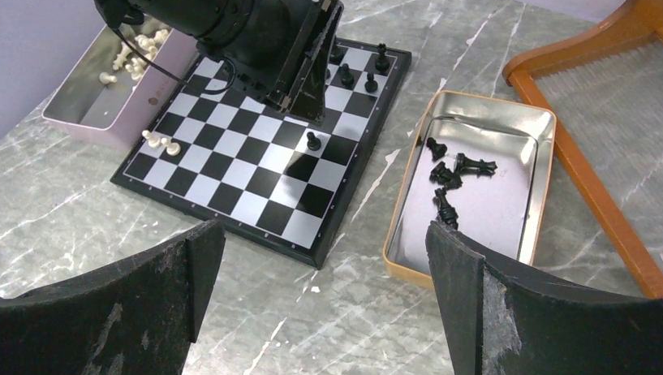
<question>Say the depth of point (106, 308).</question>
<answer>I'd say 8 cm.</answer>
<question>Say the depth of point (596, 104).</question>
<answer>I'd say 38 cm.</answer>
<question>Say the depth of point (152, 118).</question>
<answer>I'd say 47 cm.</answer>
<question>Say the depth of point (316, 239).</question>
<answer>I'd say 35 cm.</answer>
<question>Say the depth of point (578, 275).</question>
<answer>I'd say 31 cm.</answer>
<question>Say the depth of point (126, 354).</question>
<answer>I'd say 8 cm.</answer>
